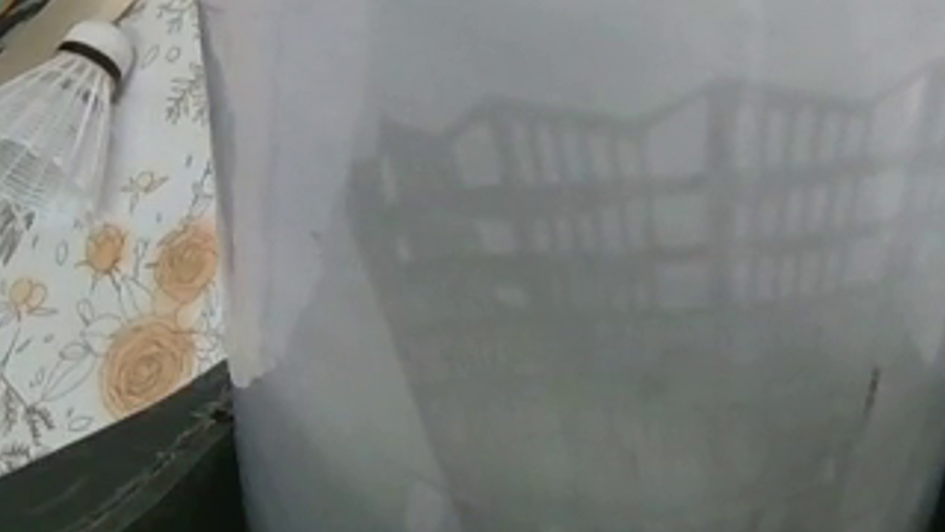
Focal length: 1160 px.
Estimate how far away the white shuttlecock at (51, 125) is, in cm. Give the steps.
Physical span ≈ 5.1 cm
Edge pixels: (20, 79), (99, 196)
Span in the image = √((99 − 20)² + (196 − 79)²) = 141 px
Distance from the camera = focal length × physical span ÷ span in the image = 1160 × 5.1 ÷ 141 = 42.0 cm
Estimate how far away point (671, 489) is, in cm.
7.5
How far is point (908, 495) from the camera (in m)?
0.090
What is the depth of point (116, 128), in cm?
46.2
